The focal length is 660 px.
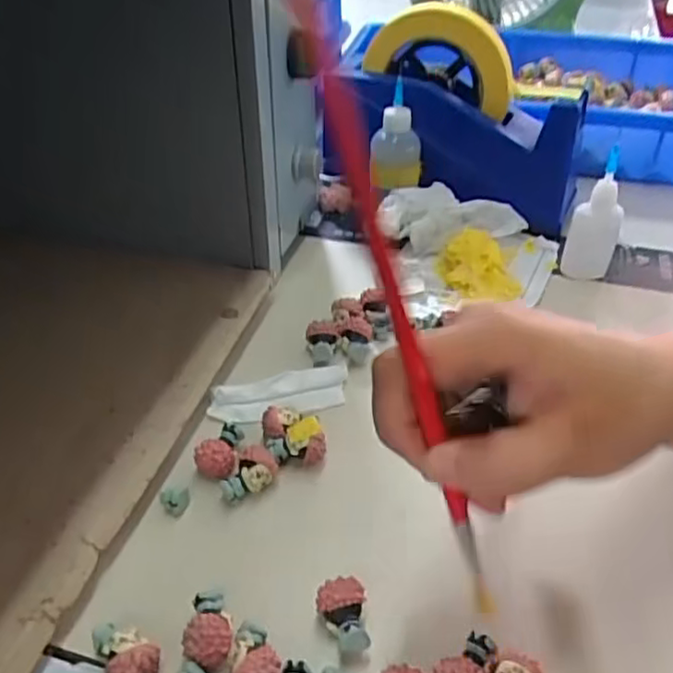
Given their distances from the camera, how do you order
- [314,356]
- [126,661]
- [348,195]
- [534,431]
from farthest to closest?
1. [348,195]
2. [314,356]
3. [126,661]
4. [534,431]

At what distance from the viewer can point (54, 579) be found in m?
0.262

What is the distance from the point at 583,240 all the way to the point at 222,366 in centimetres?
25.4

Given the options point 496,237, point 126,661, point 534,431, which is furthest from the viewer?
point 496,237

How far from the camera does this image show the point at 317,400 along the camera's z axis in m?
0.367

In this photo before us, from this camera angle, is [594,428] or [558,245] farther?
[558,245]

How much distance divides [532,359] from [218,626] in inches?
6.07

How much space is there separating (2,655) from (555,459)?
0.210 metres

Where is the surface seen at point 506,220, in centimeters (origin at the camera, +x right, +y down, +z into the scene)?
(12.7, -8.7, 49.6)

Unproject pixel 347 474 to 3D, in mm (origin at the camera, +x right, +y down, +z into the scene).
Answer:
(6, 70, 332)

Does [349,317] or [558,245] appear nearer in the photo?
[349,317]

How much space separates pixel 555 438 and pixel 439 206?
1.058ft

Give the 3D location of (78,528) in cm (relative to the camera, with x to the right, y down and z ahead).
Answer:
(-11.2, 8.3, 28.1)

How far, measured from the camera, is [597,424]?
0.198 m

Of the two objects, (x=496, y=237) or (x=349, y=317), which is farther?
(x=496, y=237)

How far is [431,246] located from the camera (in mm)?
489

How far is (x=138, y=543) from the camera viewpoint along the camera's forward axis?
30.0cm

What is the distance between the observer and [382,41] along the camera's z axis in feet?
1.745

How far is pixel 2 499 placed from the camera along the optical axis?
0.299m

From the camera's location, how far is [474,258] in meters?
0.463

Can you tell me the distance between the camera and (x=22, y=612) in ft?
0.824

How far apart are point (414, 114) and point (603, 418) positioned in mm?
351

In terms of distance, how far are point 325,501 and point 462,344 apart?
0.524ft
